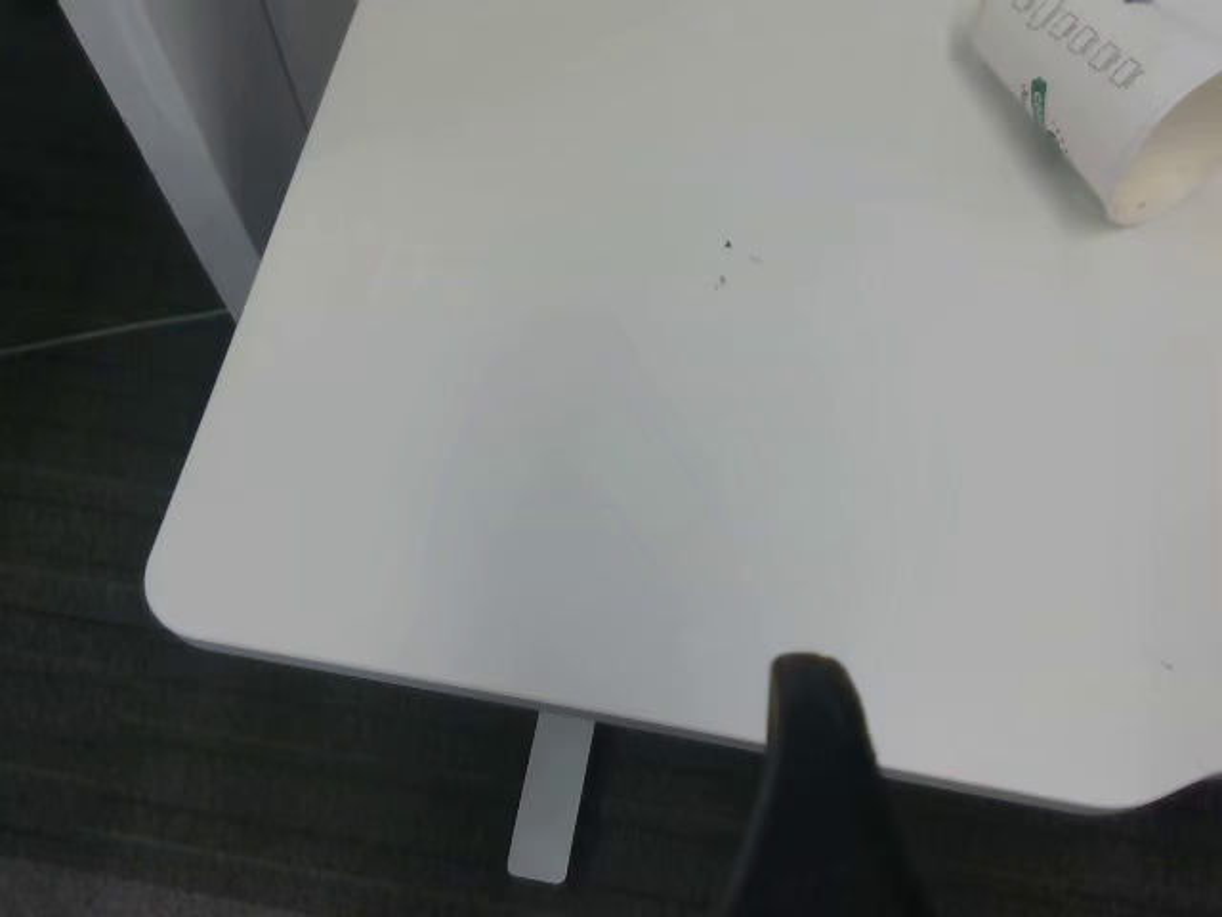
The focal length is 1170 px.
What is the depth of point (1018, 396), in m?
0.53
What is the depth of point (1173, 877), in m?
1.34
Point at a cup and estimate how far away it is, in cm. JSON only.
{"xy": [1108, 98], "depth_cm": 52.7}
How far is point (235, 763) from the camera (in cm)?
142.8
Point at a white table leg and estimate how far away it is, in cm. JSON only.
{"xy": [556, 791], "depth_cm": 137.3}
